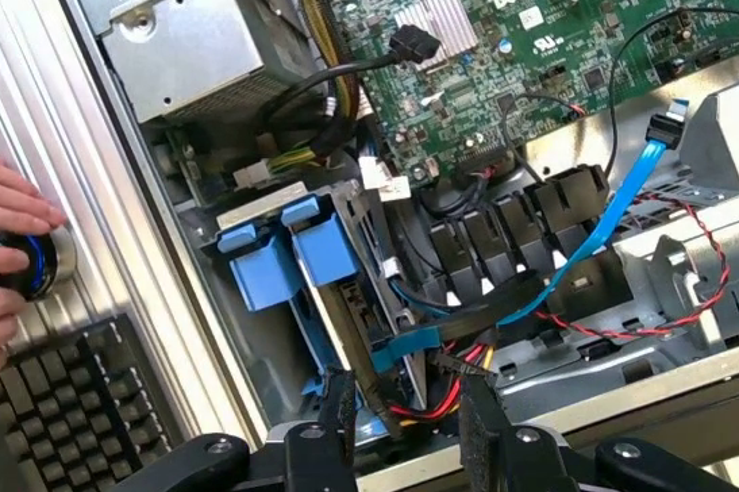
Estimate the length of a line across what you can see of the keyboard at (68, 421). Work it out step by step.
Actual size ≈ 12.4 cm
Endpoints: (8, 448), (156, 382)
Apparent size = sqrt((156 - 8)^2 + (448 - 382)^2) = 162 px
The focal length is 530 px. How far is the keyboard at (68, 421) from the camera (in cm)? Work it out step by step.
Distance = focal length * actual size / apparent size = 530 * 12.4 / 162 = 40.6 cm
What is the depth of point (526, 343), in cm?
29.1
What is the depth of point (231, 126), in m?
0.31
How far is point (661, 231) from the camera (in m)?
0.28
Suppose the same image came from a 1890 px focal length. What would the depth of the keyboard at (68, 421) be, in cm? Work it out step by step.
Distance = focal length * actual size / apparent size = 1890 * 12.4 / 162 = 144.7 cm
